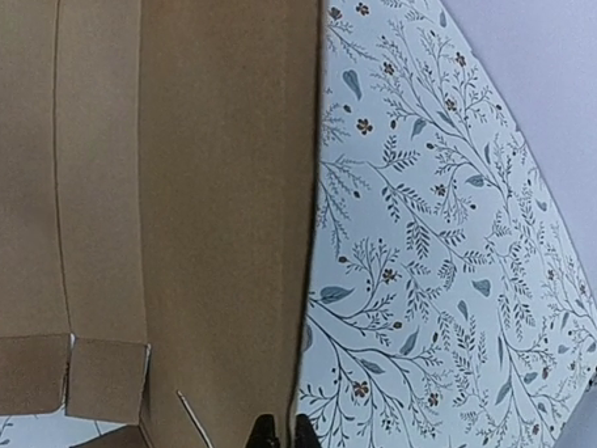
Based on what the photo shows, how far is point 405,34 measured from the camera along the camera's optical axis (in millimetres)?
467

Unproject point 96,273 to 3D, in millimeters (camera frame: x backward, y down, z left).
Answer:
(-275, 34, 134)

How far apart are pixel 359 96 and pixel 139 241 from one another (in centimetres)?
25.8

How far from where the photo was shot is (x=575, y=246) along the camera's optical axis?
55.7cm

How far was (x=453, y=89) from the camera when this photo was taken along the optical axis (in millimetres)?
487

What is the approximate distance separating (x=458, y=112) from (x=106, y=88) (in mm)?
386

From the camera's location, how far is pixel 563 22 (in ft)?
1.337

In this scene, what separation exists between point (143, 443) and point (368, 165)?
30.5 cm

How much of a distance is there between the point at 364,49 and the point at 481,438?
44.1 centimetres

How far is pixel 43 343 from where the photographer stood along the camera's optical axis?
0.876 ft

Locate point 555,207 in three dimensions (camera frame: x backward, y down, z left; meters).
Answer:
(-0.546, -0.019, -0.355)

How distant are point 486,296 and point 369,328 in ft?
0.525

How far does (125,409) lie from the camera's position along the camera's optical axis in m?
0.263

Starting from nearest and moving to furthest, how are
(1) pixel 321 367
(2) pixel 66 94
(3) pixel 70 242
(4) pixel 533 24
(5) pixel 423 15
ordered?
1. (2) pixel 66 94
2. (3) pixel 70 242
3. (1) pixel 321 367
4. (4) pixel 533 24
5. (5) pixel 423 15

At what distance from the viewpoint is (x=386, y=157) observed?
0.426 m

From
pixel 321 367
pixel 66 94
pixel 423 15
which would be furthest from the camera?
pixel 423 15

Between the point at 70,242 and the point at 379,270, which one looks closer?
the point at 70,242

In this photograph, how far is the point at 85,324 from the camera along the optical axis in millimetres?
278

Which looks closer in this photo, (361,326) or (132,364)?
(132,364)

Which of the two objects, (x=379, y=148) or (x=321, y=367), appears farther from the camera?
(x=379, y=148)

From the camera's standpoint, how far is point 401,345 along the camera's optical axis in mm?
402

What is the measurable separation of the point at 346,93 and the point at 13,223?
0.312m

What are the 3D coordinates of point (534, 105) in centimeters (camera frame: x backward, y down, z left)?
(-49.8, -14.6, -30.1)
